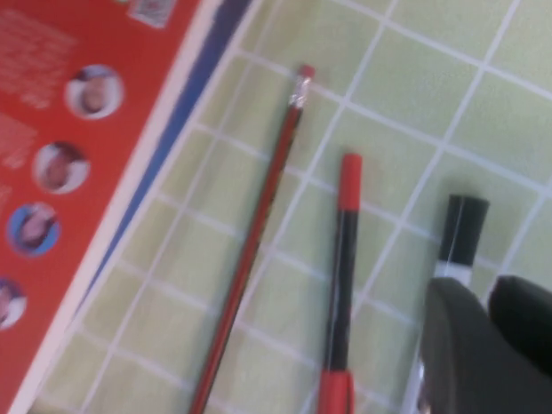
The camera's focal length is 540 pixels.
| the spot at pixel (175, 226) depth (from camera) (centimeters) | 26.1 |
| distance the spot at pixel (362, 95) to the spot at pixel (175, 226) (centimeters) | 10.8 |
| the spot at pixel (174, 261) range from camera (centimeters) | 26.2 |
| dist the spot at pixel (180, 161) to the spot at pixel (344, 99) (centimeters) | 8.3 |
